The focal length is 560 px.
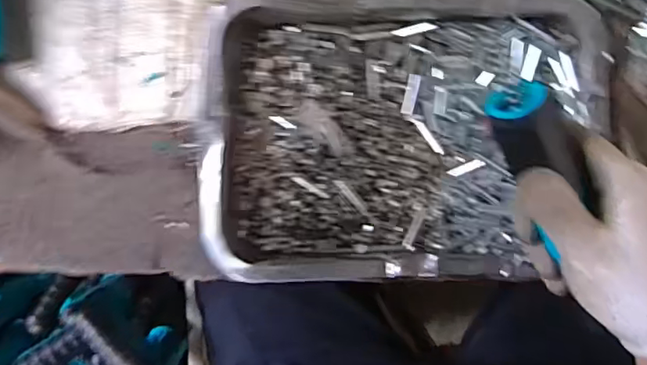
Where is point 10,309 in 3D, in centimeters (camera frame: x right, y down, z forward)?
(-35.8, 14.4, 74.0)

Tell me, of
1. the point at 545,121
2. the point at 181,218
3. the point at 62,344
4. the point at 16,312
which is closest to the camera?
the point at 545,121

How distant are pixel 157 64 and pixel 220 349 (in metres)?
0.34

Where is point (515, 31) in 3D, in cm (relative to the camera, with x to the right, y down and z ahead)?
(12.6, -9.9, 34.8)

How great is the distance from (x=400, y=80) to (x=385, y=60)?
17mm

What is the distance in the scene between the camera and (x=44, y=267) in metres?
0.44

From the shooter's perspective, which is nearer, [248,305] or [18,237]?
[18,237]

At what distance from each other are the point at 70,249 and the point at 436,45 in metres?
0.29

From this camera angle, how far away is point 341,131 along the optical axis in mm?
380

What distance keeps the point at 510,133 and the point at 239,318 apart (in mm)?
420

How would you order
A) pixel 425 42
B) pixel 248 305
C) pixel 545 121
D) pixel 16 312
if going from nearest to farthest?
pixel 545 121, pixel 425 42, pixel 248 305, pixel 16 312

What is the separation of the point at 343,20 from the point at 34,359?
1.714ft

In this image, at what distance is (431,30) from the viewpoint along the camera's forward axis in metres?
0.36

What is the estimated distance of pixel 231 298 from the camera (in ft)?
2.03

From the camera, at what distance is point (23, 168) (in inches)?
17.09

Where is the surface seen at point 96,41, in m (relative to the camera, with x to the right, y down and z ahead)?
(-0.158, -0.101, 0.421)

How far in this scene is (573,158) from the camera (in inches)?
10.65

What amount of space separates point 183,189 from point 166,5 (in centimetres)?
13.1

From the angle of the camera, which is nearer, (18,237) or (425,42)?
(425,42)

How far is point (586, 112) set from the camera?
0.34 m

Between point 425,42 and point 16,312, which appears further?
point 16,312

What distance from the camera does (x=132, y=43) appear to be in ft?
1.37

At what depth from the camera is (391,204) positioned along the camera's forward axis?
0.38m
